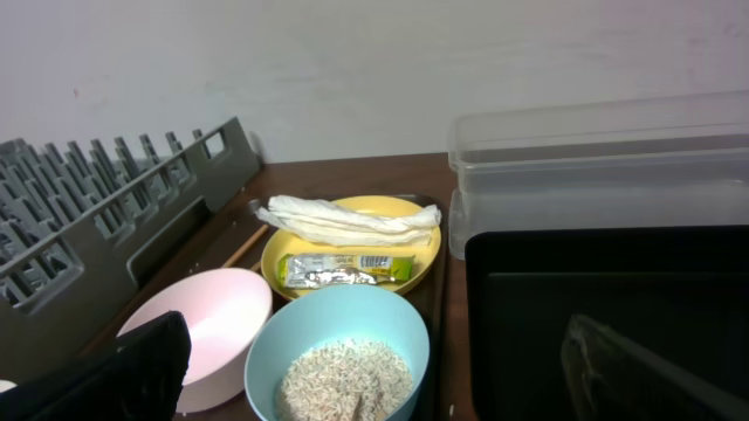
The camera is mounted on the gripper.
[request] Give the coordinates of the rice relative to where the fingertips meet when the gripper is closed, in centimetres, camera axes x right, y down, z forward.
[reply] -1.6, 8.3, 16.2
